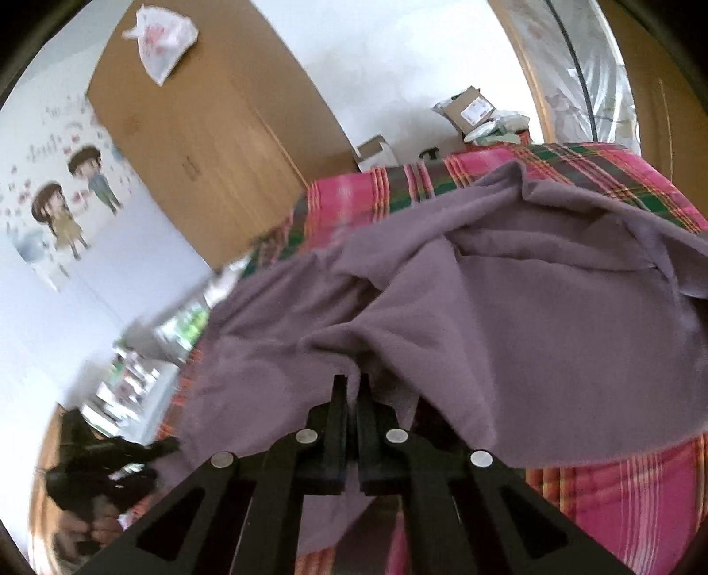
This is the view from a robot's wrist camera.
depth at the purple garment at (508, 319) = 16.8 cm
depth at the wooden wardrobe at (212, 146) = 79.3 cm
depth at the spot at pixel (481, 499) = 5.1 cm
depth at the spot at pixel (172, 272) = 121.0 cm
